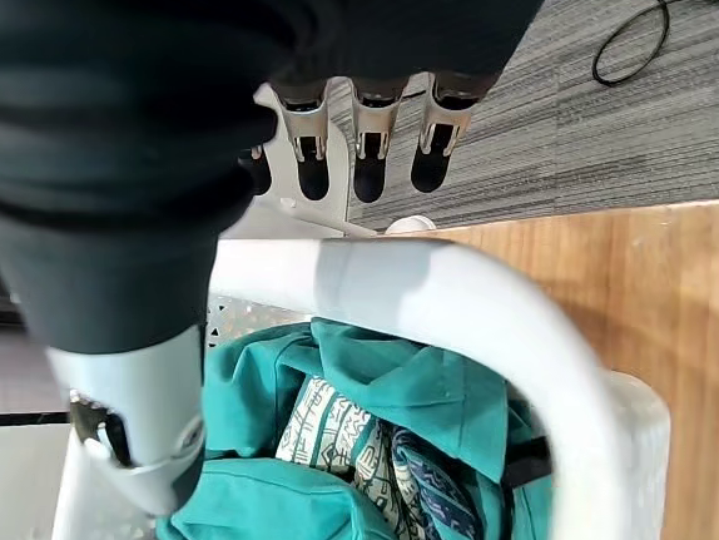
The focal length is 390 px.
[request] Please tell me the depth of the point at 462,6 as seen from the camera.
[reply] Along the camera's viewing axis, the point at 462,6 is 73 mm out.
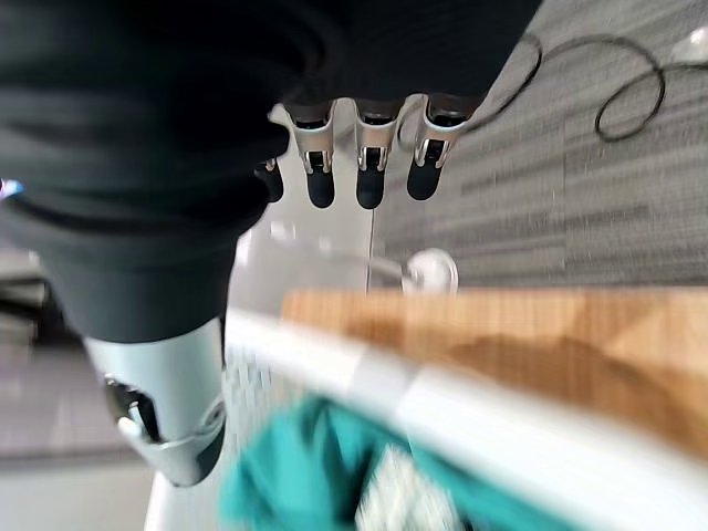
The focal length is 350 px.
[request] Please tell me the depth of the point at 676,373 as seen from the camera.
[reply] Along the camera's viewing axis, the point at 676,373 is 137 mm out.
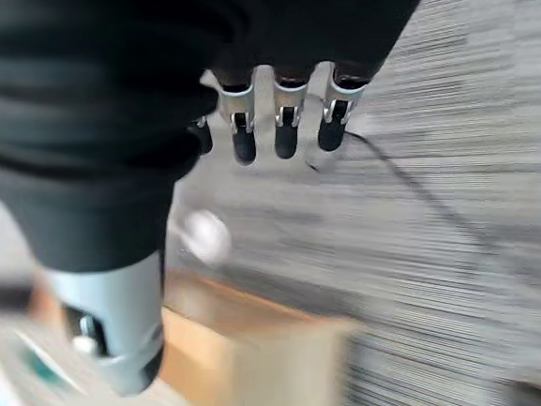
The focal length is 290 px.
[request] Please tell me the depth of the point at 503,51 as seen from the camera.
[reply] Along the camera's viewing axis, the point at 503,51 is 514 mm out.
